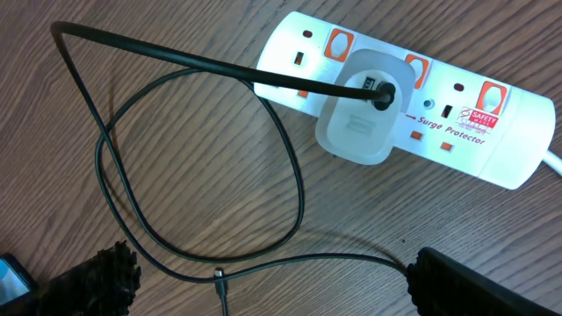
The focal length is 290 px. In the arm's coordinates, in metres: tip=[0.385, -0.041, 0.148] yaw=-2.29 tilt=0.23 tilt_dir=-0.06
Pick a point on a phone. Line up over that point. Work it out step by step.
Phone: at (18, 283)
Going straight down, the gripper lands at: (305, 154)
Offset right in the image ≈ -0.329 m
Offset up in the image ≈ -0.167 m
Image right, in the arm's axes = (cos(yaw), sin(yaw)) = (cos(-2.29), sin(-2.29)) = (-0.659, -0.752)
Image up, in the arm's axes = (-sin(yaw), cos(yaw)) = (0.752, -0.659)
Move = offset right × image right + offset up × image up = -0.329 × (-0.659, -0.752) + (-0.167) × (0.752, -0.659) = (0.091, 0.357) m
Goal = tip + move = (0.385, -0.041) + (0.091, 0.357) = (0.476, 0.316) m
Length of the move = √(0.091² + 0.357²) = 0.368 m
Lined up before the move (within 0.02 m)? 0.368 ≥ 0.02, so no
